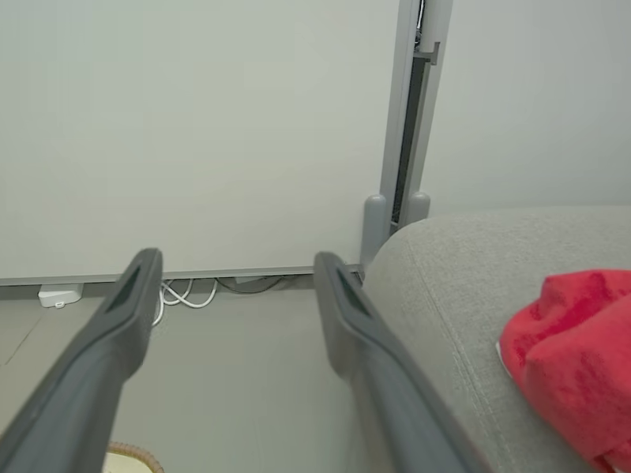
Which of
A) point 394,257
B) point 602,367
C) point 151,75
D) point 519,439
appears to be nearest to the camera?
point 602,367

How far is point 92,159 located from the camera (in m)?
0.655

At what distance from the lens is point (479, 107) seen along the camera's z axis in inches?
27.75

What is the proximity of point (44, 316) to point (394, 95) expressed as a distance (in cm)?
85.8

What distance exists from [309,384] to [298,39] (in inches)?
22.66

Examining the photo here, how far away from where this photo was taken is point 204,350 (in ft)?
2.406

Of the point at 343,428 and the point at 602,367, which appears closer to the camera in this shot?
the point at 602,367

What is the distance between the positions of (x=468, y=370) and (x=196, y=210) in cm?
57.7

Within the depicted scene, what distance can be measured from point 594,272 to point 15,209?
88.9 centimetres

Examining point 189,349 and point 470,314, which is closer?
point 470,314

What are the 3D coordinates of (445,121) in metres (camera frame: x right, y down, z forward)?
(0.217, -0.198, 0.712)

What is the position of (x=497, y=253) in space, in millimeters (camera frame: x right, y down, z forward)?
(170, 16, 404)

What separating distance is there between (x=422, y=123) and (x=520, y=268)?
0.398 meters

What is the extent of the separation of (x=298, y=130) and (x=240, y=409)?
490mm

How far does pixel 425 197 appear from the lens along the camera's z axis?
2.569 ft

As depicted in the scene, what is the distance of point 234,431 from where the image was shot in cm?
59.9

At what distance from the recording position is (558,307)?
0.909ft

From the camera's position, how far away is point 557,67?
0.682 m

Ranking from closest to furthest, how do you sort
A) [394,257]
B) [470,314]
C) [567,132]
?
1. [470,314]
2. [394,257]
3. [567,132]

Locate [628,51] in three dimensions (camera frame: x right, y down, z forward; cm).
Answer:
(48.9, -29.1, 68.0)

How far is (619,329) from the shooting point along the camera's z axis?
0.205m

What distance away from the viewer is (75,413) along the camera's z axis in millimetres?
55
